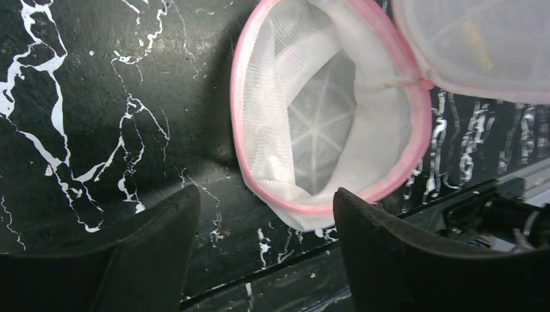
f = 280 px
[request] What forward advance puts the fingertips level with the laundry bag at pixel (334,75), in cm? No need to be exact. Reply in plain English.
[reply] The laundry bag at pixel (334,75) lies ahead of the gripper tips, along the gripper axis, by 15 centimeters.
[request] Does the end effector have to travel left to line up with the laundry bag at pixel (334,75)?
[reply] Nope.
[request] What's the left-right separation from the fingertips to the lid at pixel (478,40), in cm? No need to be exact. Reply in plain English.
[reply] The sideways correction needed to align the end effector with the lid at pixel (478,40) is 13 centimeters to the right.
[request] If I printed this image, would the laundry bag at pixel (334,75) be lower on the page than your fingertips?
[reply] Nope.
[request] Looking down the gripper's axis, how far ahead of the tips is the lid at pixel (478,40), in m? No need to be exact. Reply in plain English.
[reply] Along where the gripper points, the separation between its tips and the lid at pixel (478,40) is 0.08 meters.
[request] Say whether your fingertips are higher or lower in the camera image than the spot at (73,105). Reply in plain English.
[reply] The fingertips are lower in the camera image.
